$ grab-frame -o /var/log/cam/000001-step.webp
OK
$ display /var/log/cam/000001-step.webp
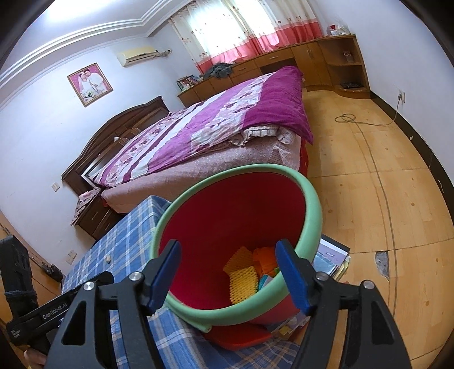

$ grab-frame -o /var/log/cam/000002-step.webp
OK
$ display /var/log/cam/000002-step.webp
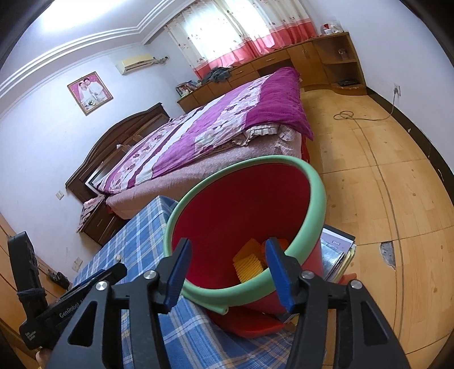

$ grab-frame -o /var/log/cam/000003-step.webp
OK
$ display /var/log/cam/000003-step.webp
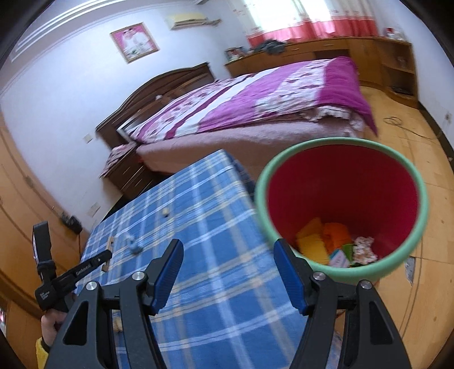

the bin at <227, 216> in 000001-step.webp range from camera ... 0.35 m.
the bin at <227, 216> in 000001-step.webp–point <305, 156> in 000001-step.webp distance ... 0.59 m.
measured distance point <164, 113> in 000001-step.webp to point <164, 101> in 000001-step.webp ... 0.33 m.
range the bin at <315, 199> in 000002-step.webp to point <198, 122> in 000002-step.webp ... 1.42 m.
